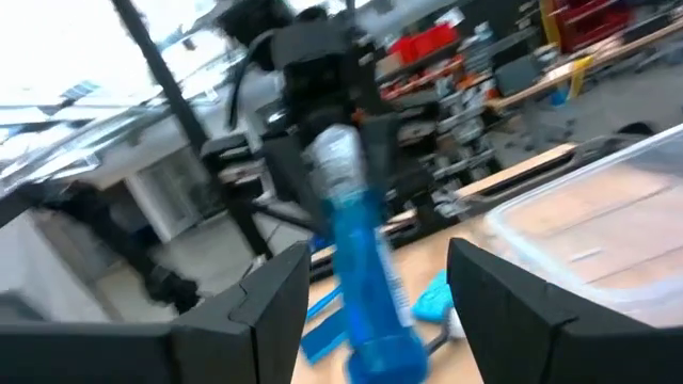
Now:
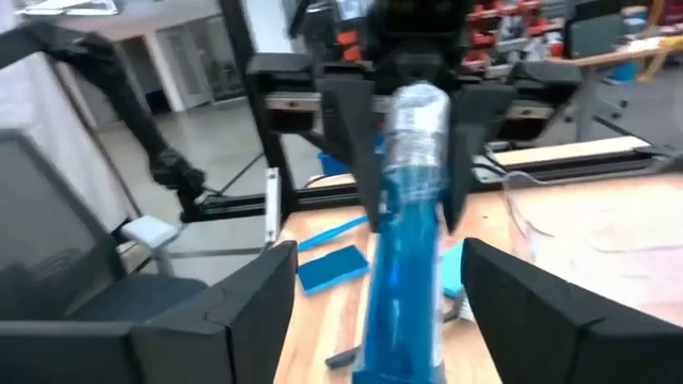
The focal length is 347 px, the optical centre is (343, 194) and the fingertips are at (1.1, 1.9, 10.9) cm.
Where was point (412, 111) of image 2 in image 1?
[330, 145]
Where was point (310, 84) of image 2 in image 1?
[251, 156]
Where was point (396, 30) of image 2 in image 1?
[303, 99]
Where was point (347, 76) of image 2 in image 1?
[280, 139]
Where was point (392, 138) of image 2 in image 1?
[320, 168]
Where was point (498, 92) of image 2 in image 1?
[385, 119]
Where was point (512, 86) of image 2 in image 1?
[396, 115]
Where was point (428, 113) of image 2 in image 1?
[342, 144]
